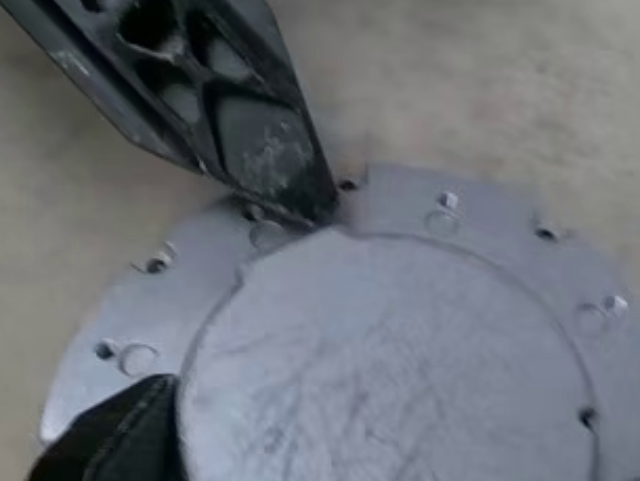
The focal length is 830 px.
**Question:** Could you tell me how far apart the flat silver metal lid located at <399, 433> and pixel <227, 347> really are? [centimeters]
**Answer:** 2.4 centimeters.

**Question:** Estimate the true distance between pixel <485, 103> and pixel <586, 255>. [centimeters]
**Answer:** 6.3 centimeters.

**Question:** Say which is nearer to the lens: pixel <586, 255> or the flat silver metal lid located at <399, 433>.
**Answer:** The flat silver metal lid located at <399, 433>.

**Question:** Depth to pixel <391, 391>, please. [centimeters]
**Answer:** 10.2 centimeters.

**Question:** How far apart are pixel <97, 28> and pixel <391, 391> in real space, point to point? [centimeters]
**Answer:** 6.1 centimeters.

